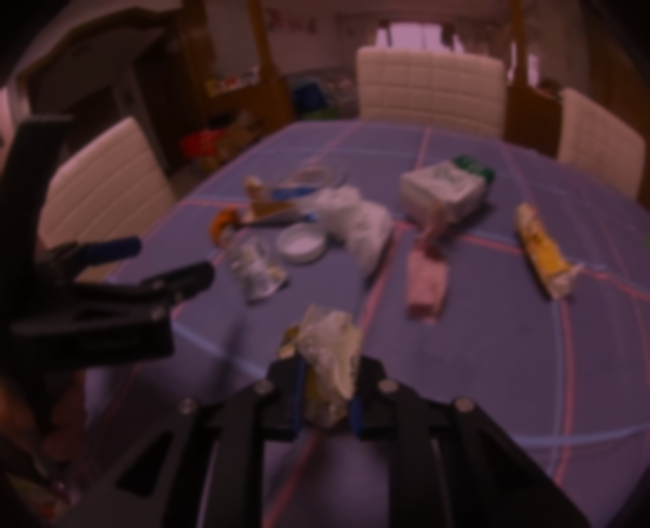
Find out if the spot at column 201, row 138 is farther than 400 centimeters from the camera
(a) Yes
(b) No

(b)

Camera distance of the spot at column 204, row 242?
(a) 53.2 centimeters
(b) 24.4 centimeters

(b)

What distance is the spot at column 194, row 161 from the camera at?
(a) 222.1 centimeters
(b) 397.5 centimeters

(a)

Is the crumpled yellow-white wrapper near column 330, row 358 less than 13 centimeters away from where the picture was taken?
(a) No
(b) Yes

(b)

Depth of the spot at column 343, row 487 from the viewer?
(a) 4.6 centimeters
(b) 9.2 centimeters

(b)

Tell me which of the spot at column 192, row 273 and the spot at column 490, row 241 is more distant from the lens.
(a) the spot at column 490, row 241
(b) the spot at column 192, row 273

(a)

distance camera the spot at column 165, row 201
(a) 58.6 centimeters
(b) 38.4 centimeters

(a)

